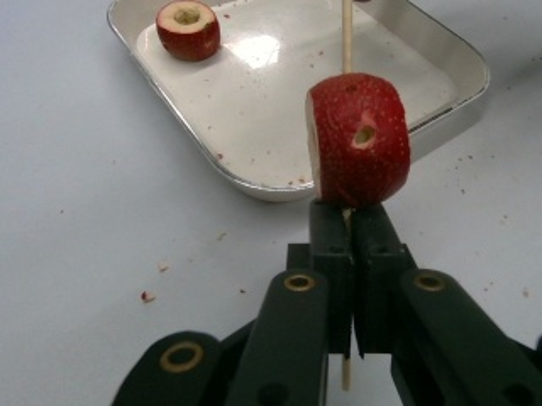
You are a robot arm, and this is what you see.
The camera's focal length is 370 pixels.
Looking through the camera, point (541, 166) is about 16 centimetres away.
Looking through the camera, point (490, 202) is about 15 centimetres away.
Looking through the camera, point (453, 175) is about 16 centimetres away.
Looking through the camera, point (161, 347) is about 6 centimetres away.
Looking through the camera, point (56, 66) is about 19 centimetres away.
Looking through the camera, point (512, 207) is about 15 centimetres away.
